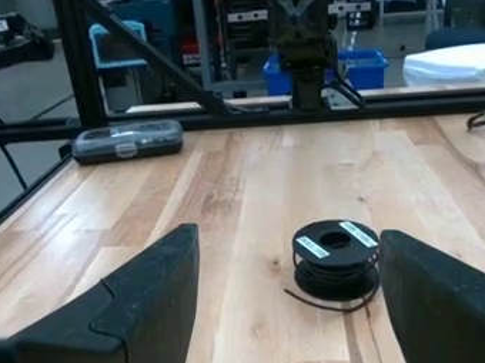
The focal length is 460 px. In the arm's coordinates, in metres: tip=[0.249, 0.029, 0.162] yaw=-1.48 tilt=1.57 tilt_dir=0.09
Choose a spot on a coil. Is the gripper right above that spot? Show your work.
Coil: pixel (335, 262)
Going straight down, the gripper lands: below the picture
Offset right in the picture ≈ 0.039 m
Offset up in the picture ≈ 0.193 m
Picture right, in the arm's axes = (cos(yaw), sin(yaw)) = (cos(-1.48), sin(-1.48)) = (0.091, -0.996)
Picture up, in the arm's axes = (-sin(yaw), cos(yaw)) = (0.996, 0.091)
Move = offset right * picture right + offset up * picture up = 0.039 * (0.091, -0.996) + 0.193 * (0.996, 0.091) = (0.196, -0.021) m
Target = tip + move = (0.249, 0.029) + (0.196, -0.021) = (0.445, 0.008) m
Distance to move = sqrt(0.196^2 + (-0.021)^2) = 0.197 m
Lined up (within 0.02 m)? 0.197 >= 0.02, so no
